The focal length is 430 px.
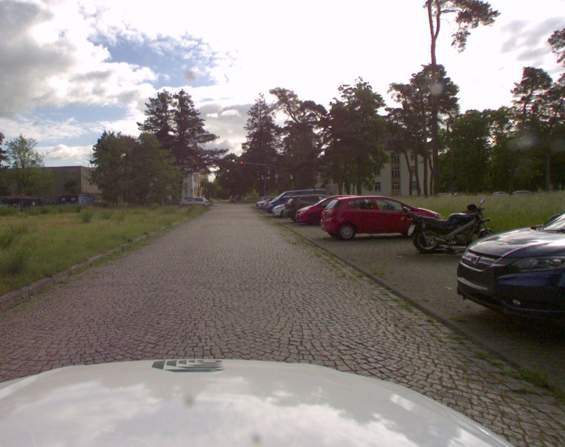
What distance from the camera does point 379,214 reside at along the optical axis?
605 inches

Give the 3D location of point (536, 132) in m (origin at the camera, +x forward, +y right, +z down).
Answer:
(81.93, 40.61, -15.14)

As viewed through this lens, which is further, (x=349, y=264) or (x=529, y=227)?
(x=349, y=264)

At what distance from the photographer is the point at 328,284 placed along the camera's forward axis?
25.2 ft

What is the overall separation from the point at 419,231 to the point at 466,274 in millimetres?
5963

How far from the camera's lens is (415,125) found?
81.5 m

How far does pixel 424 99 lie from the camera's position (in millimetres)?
57797

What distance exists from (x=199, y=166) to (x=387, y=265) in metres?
67.6

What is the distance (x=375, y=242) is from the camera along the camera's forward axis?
14196mm

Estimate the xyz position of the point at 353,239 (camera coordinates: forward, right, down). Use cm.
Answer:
(1535, 224, 51)

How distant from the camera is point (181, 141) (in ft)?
230

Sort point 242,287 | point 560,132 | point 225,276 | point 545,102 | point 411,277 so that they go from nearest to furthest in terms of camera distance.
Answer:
point 242,287
point 225,276
point 411,277
point 560,132
point 545,102

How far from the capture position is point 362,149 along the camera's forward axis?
199 feet

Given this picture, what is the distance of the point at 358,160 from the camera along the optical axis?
70.7 meters

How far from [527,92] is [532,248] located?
86161mm

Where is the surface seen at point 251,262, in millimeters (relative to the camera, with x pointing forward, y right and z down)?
(9707, -729, 843)

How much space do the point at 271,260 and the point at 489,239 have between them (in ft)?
16.2

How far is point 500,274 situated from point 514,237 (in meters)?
0.65

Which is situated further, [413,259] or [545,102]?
[545,102]

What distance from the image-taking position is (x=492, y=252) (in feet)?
18.1

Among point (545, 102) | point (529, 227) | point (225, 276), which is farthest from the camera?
point (545, 102)

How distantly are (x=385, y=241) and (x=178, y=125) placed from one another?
66.1 metres
